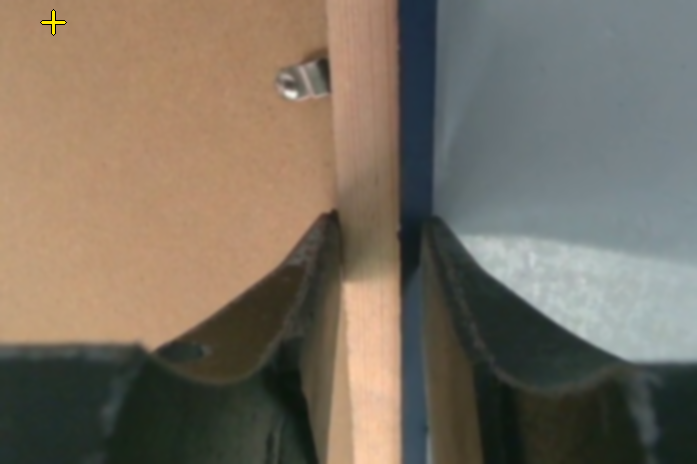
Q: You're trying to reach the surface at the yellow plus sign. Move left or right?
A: Left
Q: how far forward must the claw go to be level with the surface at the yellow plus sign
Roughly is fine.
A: 6 centimeters
